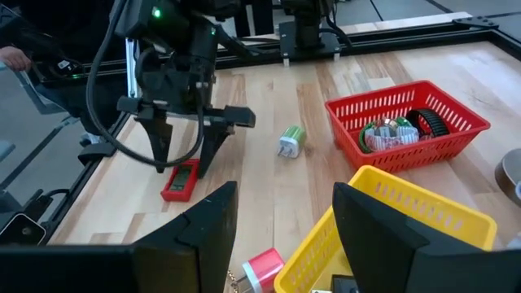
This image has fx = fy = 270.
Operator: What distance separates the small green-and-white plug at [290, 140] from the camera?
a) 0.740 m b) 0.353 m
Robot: b) 0.353 m
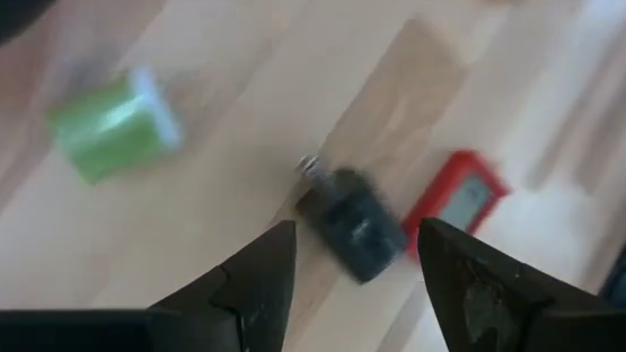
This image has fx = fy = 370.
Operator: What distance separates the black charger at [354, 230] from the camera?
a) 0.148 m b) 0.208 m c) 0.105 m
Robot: a) 0.148 m
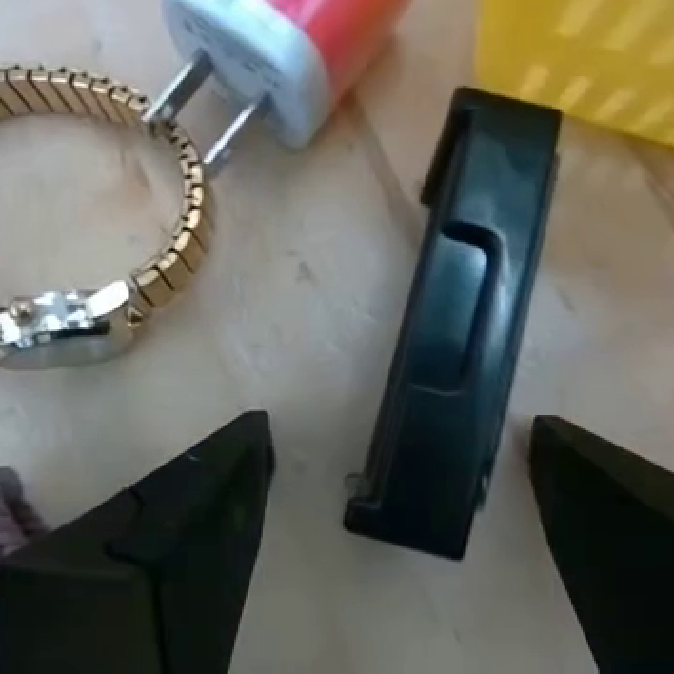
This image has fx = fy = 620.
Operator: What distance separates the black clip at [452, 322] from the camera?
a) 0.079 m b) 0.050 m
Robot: a) 0.079 m
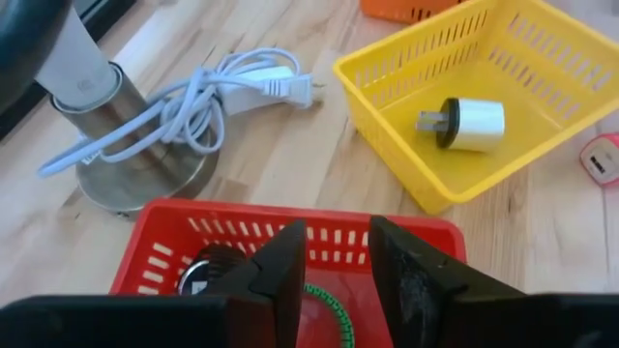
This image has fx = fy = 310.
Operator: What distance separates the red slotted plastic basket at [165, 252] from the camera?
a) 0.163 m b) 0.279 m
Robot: a) 0.163 m
